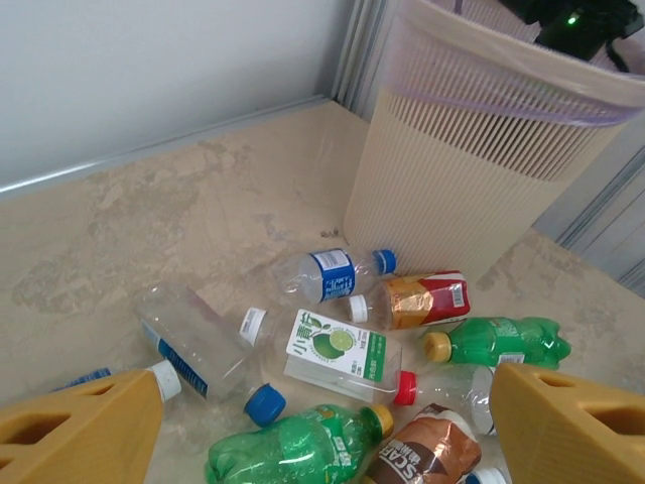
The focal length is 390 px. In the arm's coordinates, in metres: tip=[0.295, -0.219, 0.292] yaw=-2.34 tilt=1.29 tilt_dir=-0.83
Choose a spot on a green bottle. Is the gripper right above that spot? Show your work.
Green bottle: at (302, 444)
Going straight down, the gripper lands: below the image
Gap right in the image ~ 0.034 m
Gap up in the image ~ 0.066 m
Image right, in the arm's axes = (cos(yaw), sin(yaw)) = (cos(-2.34), sin(-2.34)) = (-0.696, -0.718)
Image up, in the arm's axes = (-sin(yaw), cos(yaw)) = (0.718, -0.696)
Move = gap right * image right + gap up * image up = 0.034 * (-0.696, -0.718) + 0.066 * (0.718, -0.696) = (0.024, -0.070) m
New position = tip + move = (0.295, -0.219) + (0.024, -0.070) = (0.319, -0.289) m
Length of the move = sqrt(0.024**2 + (-0.070)**2) = 0.074 m
Lined up (within 0.02 m)? 0.074 >= 0.02, so no
